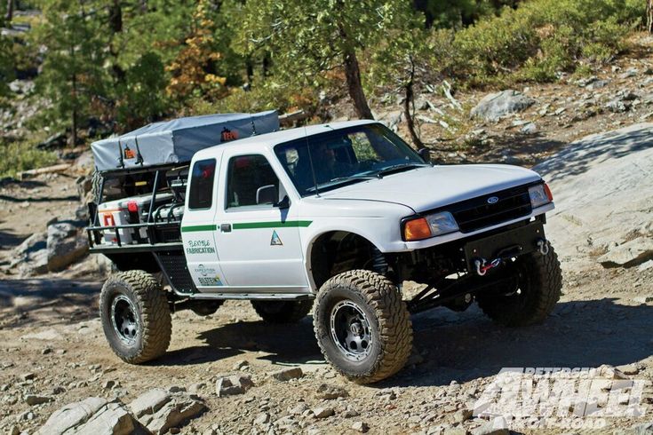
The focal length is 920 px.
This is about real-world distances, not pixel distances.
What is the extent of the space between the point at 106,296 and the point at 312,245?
3.01 metres

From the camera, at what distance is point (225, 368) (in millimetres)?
8547

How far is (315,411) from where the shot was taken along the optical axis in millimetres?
6492

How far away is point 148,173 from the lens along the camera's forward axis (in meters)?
10.0

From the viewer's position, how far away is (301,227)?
7383 mm

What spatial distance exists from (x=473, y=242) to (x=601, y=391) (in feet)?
4.94

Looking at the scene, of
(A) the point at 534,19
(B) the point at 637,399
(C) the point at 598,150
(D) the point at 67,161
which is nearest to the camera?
(B) the point at 637,399

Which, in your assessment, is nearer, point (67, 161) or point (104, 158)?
point (104, 158)

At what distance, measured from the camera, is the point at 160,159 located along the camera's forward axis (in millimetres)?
9211

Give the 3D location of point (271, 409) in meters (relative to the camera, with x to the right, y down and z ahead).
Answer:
(-0.41, 1.43, 6.84)

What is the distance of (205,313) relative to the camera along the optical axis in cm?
1006

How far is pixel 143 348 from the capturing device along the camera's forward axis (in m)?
9.02

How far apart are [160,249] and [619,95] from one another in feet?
33.5

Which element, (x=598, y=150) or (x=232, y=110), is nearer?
(x=598, y=150)

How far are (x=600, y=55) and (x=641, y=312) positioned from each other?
1113 cm

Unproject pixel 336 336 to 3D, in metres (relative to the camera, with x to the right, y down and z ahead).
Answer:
(0.08, 0.94, 7.21)

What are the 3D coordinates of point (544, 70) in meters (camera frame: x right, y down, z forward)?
(4.28, -2.89, 18.06)

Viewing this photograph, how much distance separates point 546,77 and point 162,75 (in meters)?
11.5

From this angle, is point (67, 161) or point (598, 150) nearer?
point (598, 150)

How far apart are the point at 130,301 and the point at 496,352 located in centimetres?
378

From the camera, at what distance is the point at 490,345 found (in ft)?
25.0

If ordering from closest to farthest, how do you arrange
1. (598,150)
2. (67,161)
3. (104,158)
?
(104,158), (598,150), (67,161)

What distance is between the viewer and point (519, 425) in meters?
5.66
